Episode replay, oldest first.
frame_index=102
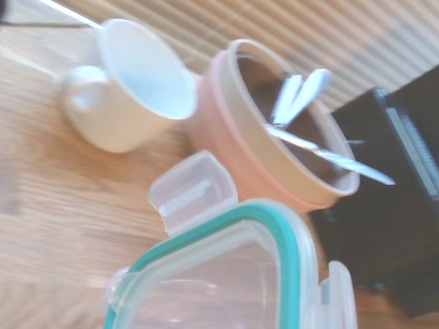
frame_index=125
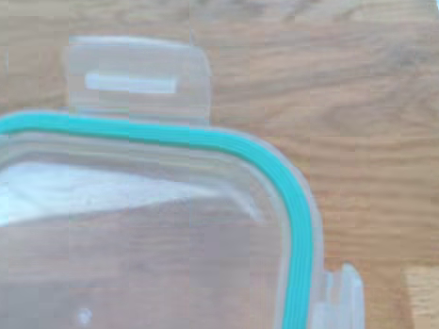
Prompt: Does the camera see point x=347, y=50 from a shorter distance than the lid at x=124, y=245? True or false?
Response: False

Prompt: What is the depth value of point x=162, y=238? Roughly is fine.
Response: 200 mm

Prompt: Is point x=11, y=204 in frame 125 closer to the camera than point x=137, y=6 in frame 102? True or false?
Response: True

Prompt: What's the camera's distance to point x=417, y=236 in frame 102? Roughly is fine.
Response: 641 mm

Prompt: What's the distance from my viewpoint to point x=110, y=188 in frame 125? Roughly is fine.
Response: 203 mm

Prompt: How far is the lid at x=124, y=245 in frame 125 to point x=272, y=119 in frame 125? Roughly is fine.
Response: 74 mm

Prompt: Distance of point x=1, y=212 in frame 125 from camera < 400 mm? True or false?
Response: True

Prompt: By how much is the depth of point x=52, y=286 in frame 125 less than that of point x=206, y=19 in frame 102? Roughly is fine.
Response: 555 mm

